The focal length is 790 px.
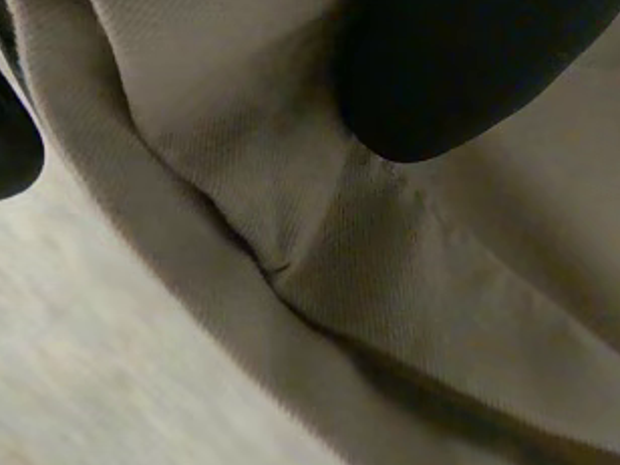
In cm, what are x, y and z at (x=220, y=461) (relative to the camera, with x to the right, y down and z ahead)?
(-8.1, 20.4, 71.1)

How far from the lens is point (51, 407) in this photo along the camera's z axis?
680 mm

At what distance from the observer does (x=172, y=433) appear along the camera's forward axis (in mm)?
705

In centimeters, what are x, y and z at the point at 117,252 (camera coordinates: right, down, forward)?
(-17.8, 1.9, 72.0)

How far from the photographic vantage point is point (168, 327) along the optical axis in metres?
0.721

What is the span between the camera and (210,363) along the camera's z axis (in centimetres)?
72.5

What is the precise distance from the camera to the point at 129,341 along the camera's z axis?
27.92 inches

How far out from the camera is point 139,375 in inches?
27.80

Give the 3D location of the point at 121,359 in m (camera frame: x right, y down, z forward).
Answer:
(-0.170, 0.115, 0.704)

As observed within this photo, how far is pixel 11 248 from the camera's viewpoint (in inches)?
27.31

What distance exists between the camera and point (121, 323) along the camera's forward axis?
2.328 ft

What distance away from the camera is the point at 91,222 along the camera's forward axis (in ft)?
2.359
